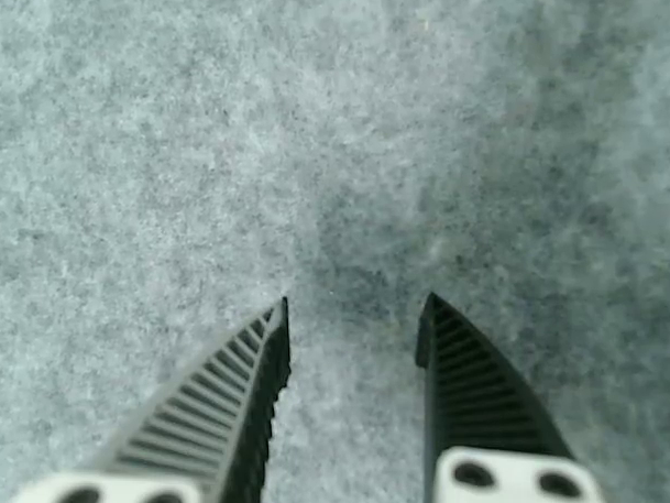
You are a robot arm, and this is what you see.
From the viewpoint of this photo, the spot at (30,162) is 14.0 centimetres away.
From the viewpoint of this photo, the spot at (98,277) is 13.7 centimetres away.
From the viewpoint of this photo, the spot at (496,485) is 7.2 centimetres away.
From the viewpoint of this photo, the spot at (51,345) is 14.1 centimetres away.
